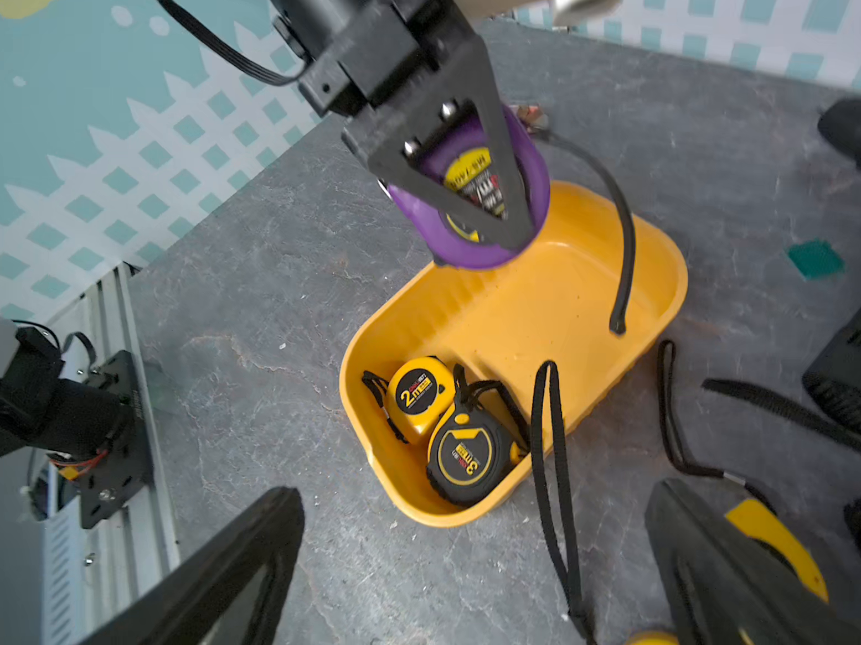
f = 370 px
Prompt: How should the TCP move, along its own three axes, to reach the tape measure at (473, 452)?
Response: left 0.1 inches, down 4.4 inches and forward 4.9 inches

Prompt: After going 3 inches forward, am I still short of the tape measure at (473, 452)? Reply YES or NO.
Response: YES

